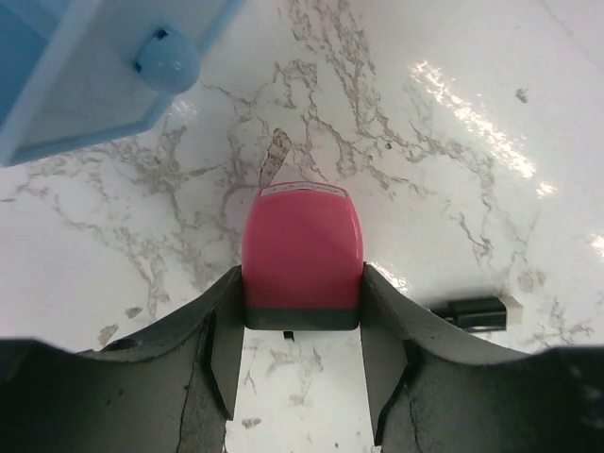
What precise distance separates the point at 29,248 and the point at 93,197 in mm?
44

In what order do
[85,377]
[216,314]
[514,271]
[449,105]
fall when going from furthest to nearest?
[514,271] → [449,105] → [216,314] → [85,377]

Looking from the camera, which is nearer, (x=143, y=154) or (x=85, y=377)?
(x=85, y=377)

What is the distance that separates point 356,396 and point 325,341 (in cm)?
4.0

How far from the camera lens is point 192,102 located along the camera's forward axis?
0.154 meters

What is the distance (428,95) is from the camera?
0.151 m

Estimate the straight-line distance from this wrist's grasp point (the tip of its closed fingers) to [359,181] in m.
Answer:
0.048

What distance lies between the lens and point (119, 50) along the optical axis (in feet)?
0.313

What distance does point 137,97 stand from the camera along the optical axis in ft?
0.422

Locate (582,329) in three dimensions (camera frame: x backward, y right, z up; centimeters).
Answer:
(-18.5, 13.9, -5.1)

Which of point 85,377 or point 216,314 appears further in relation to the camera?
point 216,314

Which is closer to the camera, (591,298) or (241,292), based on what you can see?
(241,292)

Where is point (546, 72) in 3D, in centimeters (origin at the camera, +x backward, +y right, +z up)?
(-14.8, 9.7, 6.3)

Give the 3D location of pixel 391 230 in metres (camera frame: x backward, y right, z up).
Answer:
(-0.170, 0.038, -0.001)

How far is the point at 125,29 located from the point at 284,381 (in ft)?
0.568

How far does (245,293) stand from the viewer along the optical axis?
0.422ft

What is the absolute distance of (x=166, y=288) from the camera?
18.2cm

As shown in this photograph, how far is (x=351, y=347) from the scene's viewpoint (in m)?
0.190

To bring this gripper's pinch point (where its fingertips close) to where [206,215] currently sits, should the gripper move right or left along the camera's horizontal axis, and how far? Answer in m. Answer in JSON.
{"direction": "left", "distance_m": 0.045}

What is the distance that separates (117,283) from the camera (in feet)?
0.595

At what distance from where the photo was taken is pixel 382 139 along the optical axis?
0.157 metres

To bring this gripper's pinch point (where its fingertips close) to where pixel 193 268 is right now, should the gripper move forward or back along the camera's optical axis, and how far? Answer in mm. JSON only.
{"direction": "forward", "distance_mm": 29}

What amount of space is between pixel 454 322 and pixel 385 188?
7.1 centimetres

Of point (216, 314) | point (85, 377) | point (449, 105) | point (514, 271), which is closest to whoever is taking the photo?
point (85, 377)

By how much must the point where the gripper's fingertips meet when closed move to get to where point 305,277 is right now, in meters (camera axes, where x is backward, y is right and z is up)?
(0.022, 0.001, 0.001)

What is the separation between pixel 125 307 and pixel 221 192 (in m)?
0.079

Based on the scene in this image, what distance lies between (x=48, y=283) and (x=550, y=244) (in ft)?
0.797
